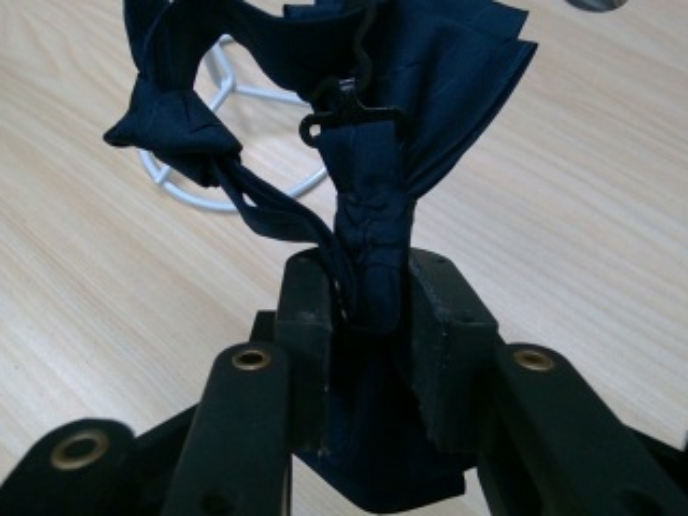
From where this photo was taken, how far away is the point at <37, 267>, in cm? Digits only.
25.4
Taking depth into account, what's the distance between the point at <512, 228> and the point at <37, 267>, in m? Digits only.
0.265
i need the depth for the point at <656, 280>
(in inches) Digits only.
9.7
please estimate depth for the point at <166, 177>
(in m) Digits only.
0.264
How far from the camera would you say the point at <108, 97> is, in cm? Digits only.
29.7
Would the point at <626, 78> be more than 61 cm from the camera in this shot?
No.
